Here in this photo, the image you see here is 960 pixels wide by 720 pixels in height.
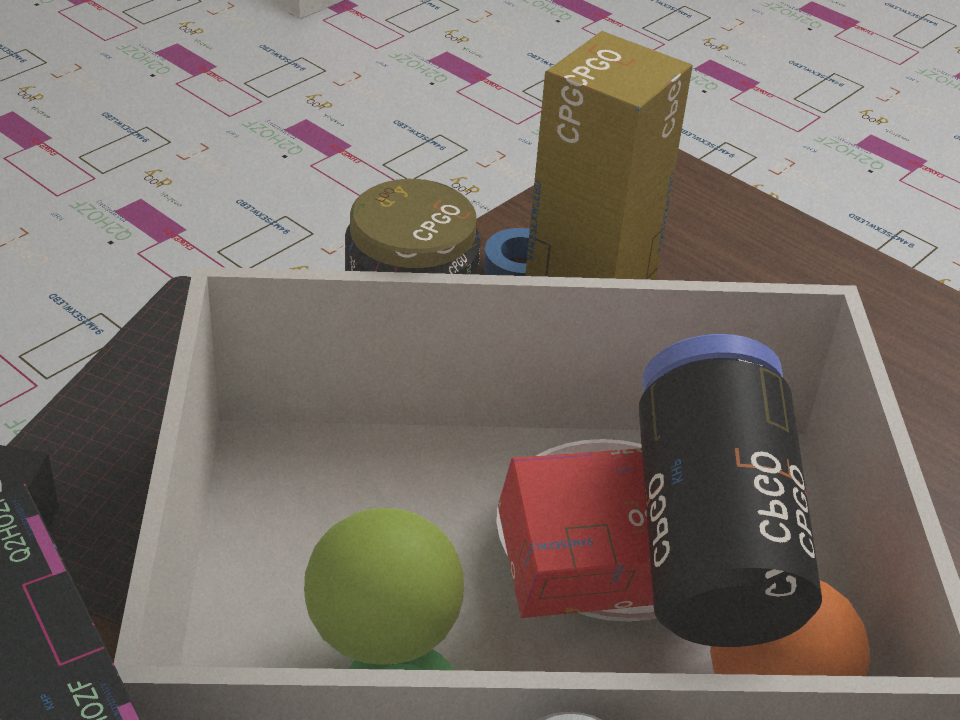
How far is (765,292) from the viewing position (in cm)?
88.1

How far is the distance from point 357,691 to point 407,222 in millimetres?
333

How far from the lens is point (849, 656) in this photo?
740 millimetres

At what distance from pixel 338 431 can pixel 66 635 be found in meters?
0.390

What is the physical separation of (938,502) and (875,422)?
0.447 ft

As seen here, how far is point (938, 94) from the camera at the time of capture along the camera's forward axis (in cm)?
255.7

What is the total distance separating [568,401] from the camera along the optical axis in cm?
93.6

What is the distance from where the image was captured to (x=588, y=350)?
0.908 metres

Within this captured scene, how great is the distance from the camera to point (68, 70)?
96.62 inches

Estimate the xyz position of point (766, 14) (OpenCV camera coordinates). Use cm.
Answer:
(53.8, -64.8, 274.6)

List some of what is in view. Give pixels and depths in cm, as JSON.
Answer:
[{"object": "jar", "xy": [725, 494], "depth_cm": 68.5}]

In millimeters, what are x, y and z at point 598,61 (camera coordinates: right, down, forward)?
(75, -188, 924)

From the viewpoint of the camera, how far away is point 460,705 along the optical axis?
661 mm

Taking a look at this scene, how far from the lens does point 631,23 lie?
2.689 m

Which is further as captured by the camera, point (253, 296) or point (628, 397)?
point (628, 397)

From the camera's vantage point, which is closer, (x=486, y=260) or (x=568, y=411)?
(x=568, y=411)

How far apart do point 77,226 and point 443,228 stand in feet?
4.486

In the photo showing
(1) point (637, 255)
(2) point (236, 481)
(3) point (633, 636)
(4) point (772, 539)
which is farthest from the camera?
(1) point (637, 255)
